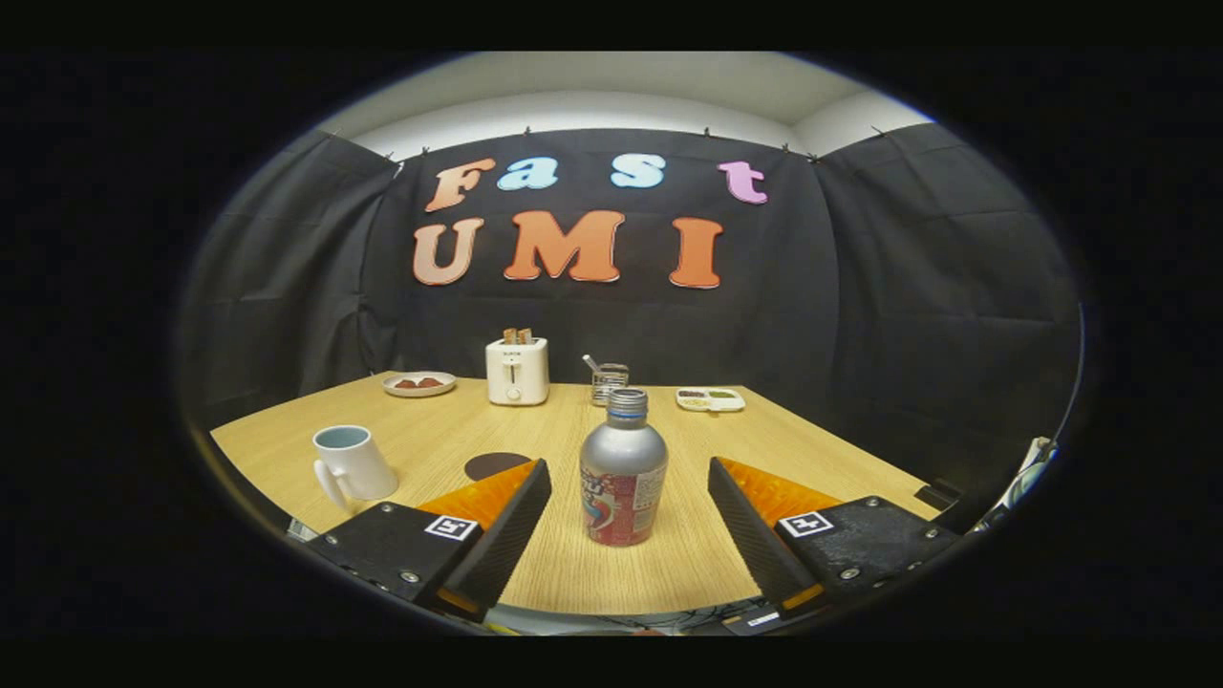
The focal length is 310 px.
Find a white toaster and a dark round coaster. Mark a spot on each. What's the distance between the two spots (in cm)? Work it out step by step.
White toaster: at (517, 371), depth ≈ 61.6 cm
Dark round coaster: at (494, 464), depth ≈ 37.7 cm
Difference across the image ≈ 13.9 cm
Depth difference = 61.6 - 37.7 = 23.9 cm
Distance = sqrt(difference across the image^2 + depth difference^2) = sqrt(13.9^2 + 23.9^2) = 27.6 cm
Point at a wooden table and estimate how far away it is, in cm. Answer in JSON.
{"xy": [688, 564], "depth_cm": 19.4}
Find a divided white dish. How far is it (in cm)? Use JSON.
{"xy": [710, 398], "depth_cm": 67.3}
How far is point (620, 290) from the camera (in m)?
0.893
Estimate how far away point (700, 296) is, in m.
0.881
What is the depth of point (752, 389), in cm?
89.4
